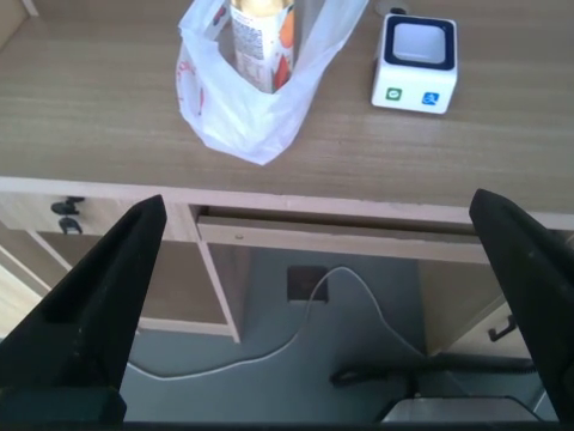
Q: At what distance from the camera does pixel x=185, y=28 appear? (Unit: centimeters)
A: Roughly 40.9 centimetres.
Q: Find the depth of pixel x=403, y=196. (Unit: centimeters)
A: Roughly 43.5 centimetres.
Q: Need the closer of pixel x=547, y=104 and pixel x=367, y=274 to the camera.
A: Pixel x=547, y=104.
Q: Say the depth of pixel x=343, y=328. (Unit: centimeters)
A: Roughly 105.8 centimetres.
